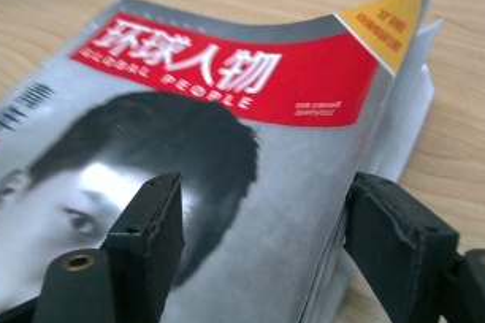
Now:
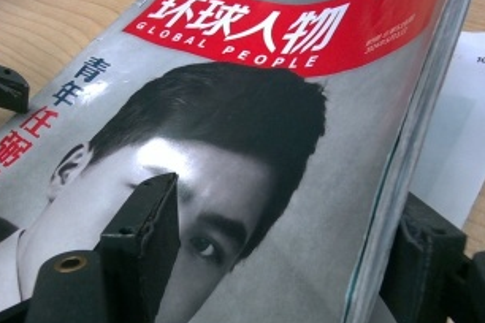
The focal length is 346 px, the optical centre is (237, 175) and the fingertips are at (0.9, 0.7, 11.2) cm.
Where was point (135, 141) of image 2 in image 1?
[74, 167]
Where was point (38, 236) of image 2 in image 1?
out of view
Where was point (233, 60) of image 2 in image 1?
[173, 90]
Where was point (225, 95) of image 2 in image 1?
[163, 123]
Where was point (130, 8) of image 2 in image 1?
[77, 35]
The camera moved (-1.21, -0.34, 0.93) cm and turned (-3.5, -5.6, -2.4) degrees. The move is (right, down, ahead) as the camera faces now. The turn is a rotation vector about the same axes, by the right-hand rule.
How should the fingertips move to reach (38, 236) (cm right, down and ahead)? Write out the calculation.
Same point in image 1: out of view, so can't triangulate
Depth ~ 14.1 cm
Right of the camera = (x - centre x) * depth / focal length = (38 - 237) * 14.1 / 346 = -8.1 cm
Down from the camera = (y - centre y) * depth / focal length = (236 - 175) * 14.1 / 346 = 2.5 cm
From the fingertips = (right, down, depth) - fingertips = (-8.1, 2.5, 14.1) - (0.9, 0.7, 11.2) = (-9.0, 1.8, 2.9) cm
Is that point where the fingertips would close? no
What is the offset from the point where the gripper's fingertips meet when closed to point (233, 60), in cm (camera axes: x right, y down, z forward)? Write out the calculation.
Same point in image 1: (173, 90)
Lens distortion: small
Corrected for the turn = (173, 90) rotated by (3.5, 5.6, 2.4) degrees = (211, 67)
Parallax in x = 211 - 233 = -22 px
Pixels from centre = 211 - 237 = -26 px
Depth = (focal length * move right - pixels from centre * move ahead) / parallax = (346 * (-1.21) - (-26) * 0.93) / (-22) = (-418.66 - (-24.18)) / (-22) = -394.48 / (-22) = 17.9 cm
Right of the camera = (x - centre x) * depth / focal length = (233 - 237) * 17.9 / 346 = -0.2 cm
Down from the camera = (y - centre y) * depth / focal length = (60 - 175) * 17.9 / 346 = -5.9 cm
From the fingertips = (right, down, depth) - fingertips = (-0.2, -5.9, 17.9) - (0.9, 0.7, 11.2) = (-1.1, -6.6, 6.7) cm
Is that point where the fingertips would close? no
